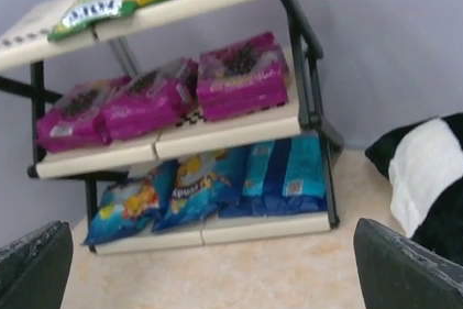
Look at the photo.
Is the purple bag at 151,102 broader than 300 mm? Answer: No.
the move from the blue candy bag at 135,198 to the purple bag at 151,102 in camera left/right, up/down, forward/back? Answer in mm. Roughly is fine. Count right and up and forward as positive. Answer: (60, 161, -199)
